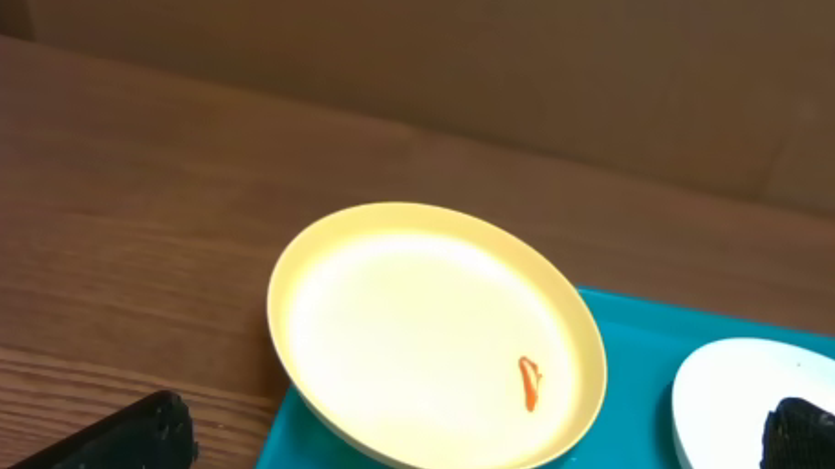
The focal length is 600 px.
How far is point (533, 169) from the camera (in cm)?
58.4
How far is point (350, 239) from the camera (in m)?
0.355
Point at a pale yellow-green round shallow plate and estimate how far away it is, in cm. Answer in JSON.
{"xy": [436, 339], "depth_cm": 33.4}
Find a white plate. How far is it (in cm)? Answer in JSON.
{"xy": [738, 374], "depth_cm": 36.1}
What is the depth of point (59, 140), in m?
0.444
